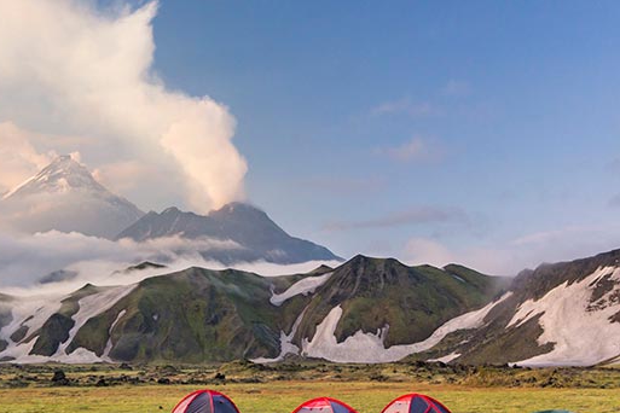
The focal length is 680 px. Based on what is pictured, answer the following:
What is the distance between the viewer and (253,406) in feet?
188

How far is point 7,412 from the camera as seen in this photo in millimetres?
49633

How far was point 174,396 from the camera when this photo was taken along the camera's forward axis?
68097 mm

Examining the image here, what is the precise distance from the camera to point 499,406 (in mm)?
58202

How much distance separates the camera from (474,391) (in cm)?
7970

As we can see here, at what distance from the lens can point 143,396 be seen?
68.3 meters

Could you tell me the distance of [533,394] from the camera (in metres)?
74.3
